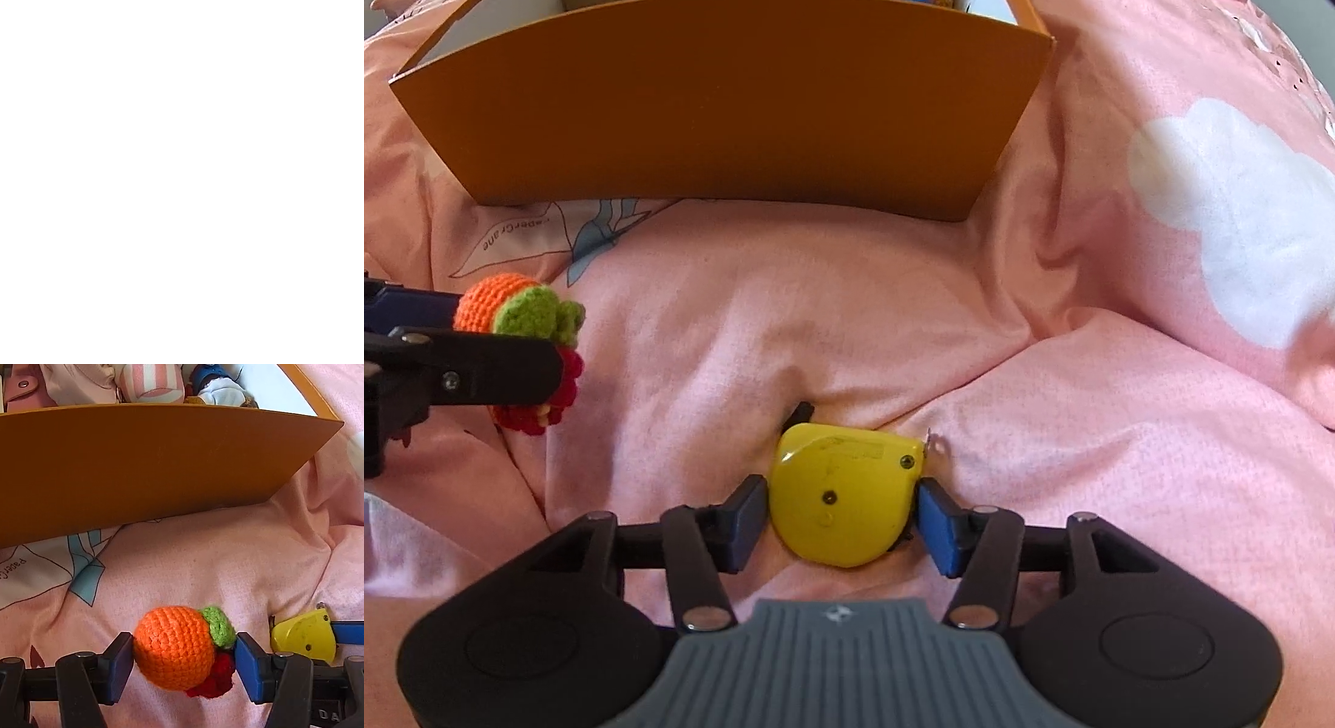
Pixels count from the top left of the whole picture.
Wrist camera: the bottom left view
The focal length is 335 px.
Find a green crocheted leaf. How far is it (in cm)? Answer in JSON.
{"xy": [217, 624], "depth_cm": 14.6}
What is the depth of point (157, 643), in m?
0.14
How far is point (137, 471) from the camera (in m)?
0.19
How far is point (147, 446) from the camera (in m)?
0.17
